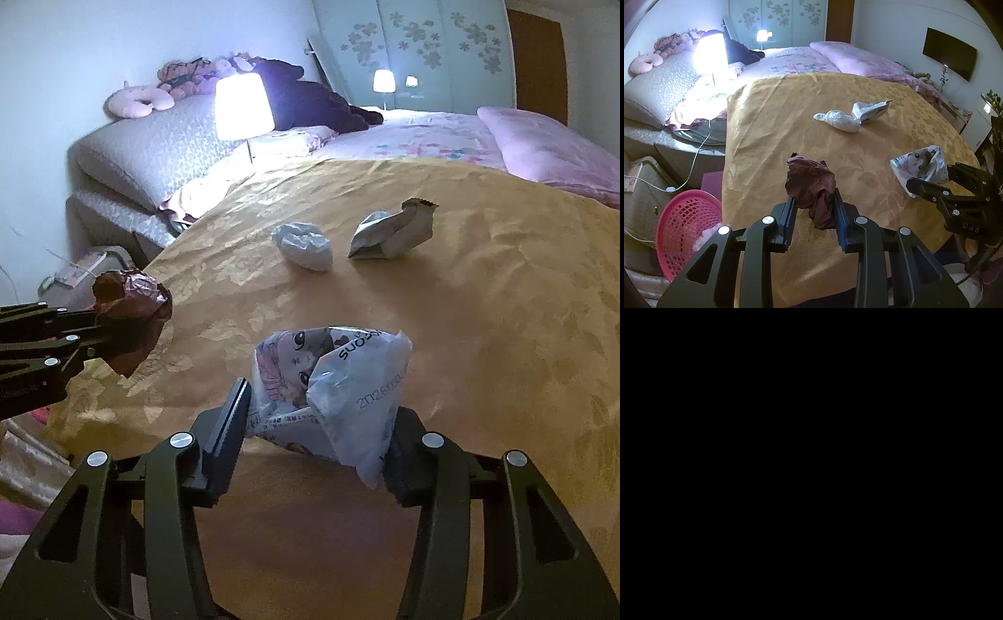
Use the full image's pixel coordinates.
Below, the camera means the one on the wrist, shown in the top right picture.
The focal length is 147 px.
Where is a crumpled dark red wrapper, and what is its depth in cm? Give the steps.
Location: (811, 182)
Opposite edges: (786, 192), (835, 190)
Span in the image = √((835 - 786)² + (192 - 190)²) = 49 px
Physical span ≈ 3.6 cm
Distance = focal length × physical span / span in the image = 147 × 3.6 / 49 = 10.8 cm
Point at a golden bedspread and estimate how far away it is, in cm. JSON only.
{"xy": [790, 118], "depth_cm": 23.5}
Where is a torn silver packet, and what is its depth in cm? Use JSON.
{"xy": [870, 110], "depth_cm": 22.3}
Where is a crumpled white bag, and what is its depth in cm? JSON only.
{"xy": [839, 119], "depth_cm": 19.9}
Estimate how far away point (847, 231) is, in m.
0.07
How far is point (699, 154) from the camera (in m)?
0.54
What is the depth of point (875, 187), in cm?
16.3
